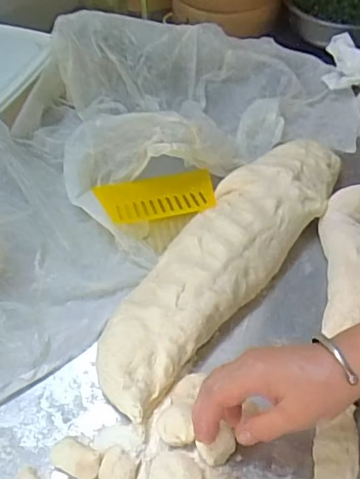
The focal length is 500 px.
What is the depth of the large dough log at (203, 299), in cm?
53.9
